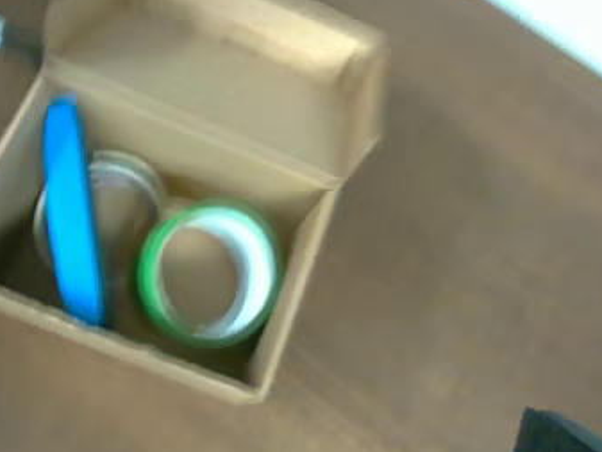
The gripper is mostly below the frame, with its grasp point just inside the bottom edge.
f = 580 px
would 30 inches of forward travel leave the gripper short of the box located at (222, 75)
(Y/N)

N.

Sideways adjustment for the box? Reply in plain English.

The side-to-side move that centers the gripper on the box is 0.7 inches to the left.

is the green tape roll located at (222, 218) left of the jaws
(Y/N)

Y.

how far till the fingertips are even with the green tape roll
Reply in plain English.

The forward offset of the green tape roll from the gripper's fingertips along the gripper's pointing direction is 10.9 inches.

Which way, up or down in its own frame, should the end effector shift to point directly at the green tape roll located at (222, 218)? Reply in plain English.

For pointing at the green tape roll located at (222, 218), the required vertical shift in the gripper frame is down.

